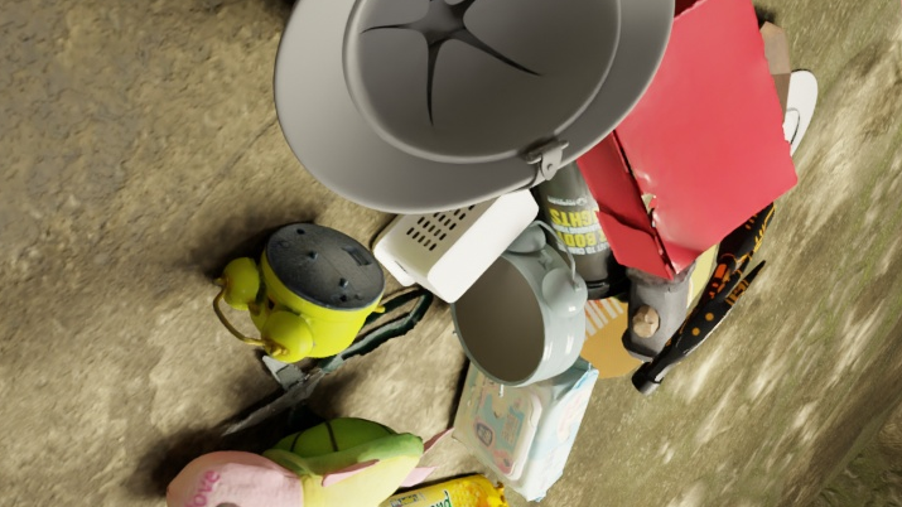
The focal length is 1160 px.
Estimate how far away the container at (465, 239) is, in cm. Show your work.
Endpoints: (428, 290), (528, 190)
True size ≈ 11.0 cm
Apparent size = √((528 − 428)² + (290 − 190)²) = 141 px
Distance from the camera = focal length × true size ÷ apparent size = 1160 × 11.0 ÷ 141 = 90.5 cm
